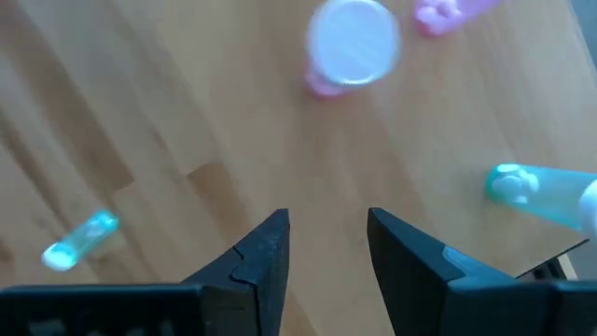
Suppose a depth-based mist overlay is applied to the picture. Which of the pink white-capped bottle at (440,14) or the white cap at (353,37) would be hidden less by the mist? the white cap
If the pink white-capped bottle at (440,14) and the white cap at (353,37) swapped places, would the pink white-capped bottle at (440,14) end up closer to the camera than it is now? yes
